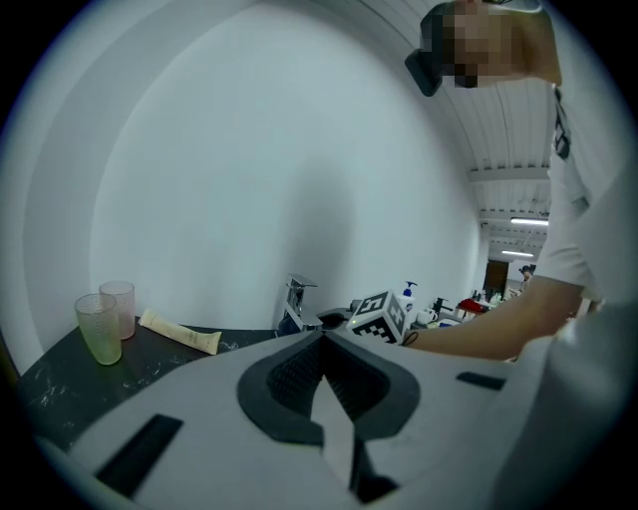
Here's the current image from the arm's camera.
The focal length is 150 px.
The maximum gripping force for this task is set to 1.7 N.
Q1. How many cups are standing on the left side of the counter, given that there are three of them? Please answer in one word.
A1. Two

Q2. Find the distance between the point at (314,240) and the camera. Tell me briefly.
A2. The camera is separated from the point at (314,240) by 44.3 cm.

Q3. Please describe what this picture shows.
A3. A fisheye view from a gripper shows a dark countertop with two translucent cups, a tube and a metal faucet against a plain wall, while a person with a pixelated face stands at the right.

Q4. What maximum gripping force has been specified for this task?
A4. The maximum gripping force is 1.7 N.

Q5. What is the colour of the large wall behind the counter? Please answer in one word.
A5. White

